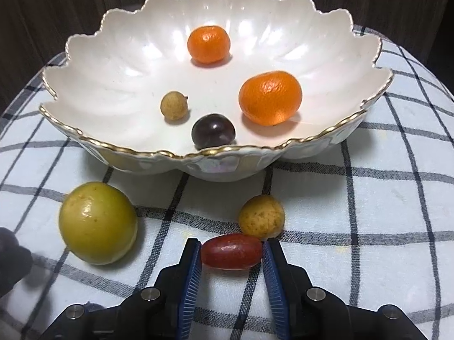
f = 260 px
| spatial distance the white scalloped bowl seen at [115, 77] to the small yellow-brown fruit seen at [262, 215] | 21 centimeters |
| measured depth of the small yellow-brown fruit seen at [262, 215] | 13 centimeters |
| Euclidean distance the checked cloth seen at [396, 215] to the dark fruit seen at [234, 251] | 11 centimeters |
